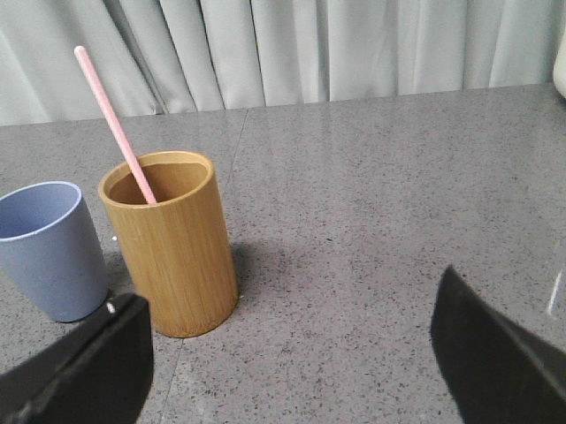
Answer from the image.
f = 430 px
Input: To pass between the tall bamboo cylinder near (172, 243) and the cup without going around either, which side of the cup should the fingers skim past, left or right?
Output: right
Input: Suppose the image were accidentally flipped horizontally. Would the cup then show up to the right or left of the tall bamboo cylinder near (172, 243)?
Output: right
